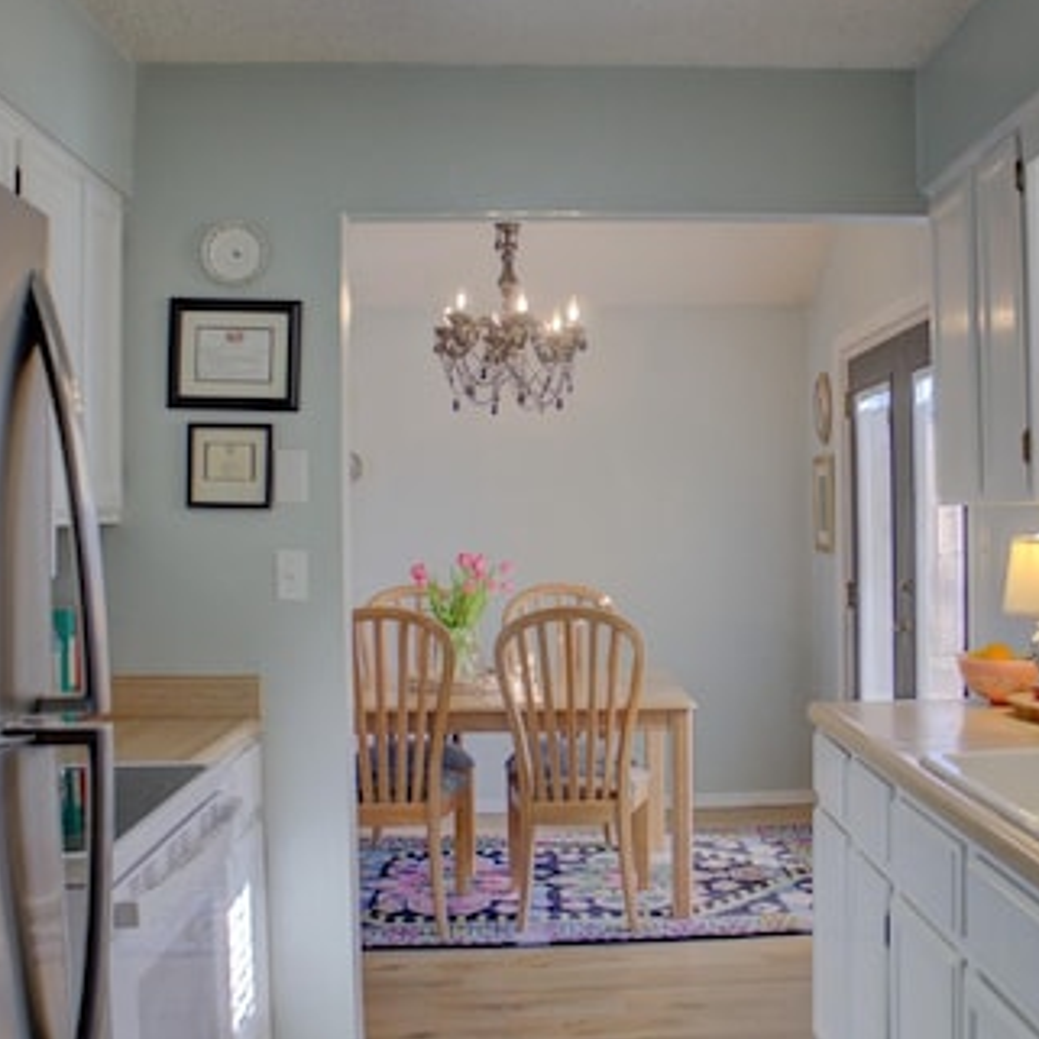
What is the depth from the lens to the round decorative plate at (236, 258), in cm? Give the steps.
Edges: (198, 253), (266, 253)
Physical size parallel to the image plane ≈ 16.4 cm
Size in the image = 266 - 198 = 68 px
Focal length ≈ 1120 px
Depth = focal length × physical size / size in the image = 1120 × 16.4 / 68 = 270.1 cm
